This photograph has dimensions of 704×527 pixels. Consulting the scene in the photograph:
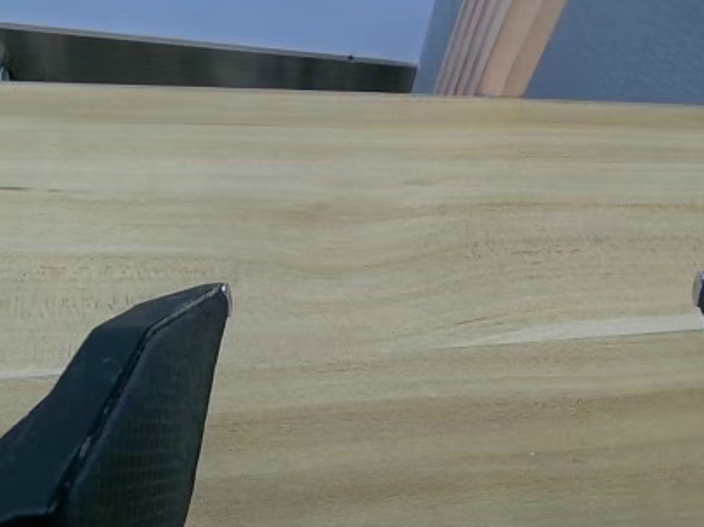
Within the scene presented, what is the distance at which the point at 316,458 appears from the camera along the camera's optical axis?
168 millimetres

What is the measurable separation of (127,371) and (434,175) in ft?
0.545

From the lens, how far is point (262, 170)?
0.224 m

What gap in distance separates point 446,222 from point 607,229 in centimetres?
5.4

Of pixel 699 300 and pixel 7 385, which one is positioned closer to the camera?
pixel 699 300

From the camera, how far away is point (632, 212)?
22.2 cm

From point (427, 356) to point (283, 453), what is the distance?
0.150 ft

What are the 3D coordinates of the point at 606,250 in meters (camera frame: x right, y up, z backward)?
(0.082, 0.004, -0.212)

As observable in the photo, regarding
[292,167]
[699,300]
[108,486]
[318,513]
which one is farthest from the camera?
[292,167]

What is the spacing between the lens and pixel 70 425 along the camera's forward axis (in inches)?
2.65

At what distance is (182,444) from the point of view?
8.7cm

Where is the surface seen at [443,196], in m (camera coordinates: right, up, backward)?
(0.030, 0.022, -0.221)

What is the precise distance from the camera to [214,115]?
0.777 ft

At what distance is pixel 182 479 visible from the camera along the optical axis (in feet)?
0.289

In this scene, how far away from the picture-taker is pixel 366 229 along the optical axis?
0.211 m

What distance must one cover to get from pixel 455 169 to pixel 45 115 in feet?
0.452

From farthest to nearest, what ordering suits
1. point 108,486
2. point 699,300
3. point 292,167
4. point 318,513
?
1. point 292,167
2. point 318,513
3. point 699,300
4. point 108,486

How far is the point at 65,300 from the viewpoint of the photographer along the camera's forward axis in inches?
7.60

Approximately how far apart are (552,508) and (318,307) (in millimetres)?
80

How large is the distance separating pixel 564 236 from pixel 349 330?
7.8 cm

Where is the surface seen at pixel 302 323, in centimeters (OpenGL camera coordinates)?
(-1.3, -1.6, -19.0)

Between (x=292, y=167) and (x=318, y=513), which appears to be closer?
(x=318, y=513)
